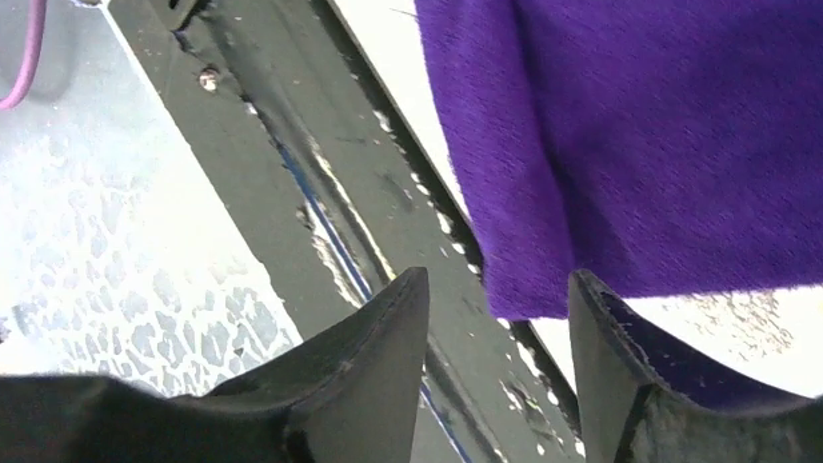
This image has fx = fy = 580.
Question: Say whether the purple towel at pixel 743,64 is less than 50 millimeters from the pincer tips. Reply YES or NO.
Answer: NO

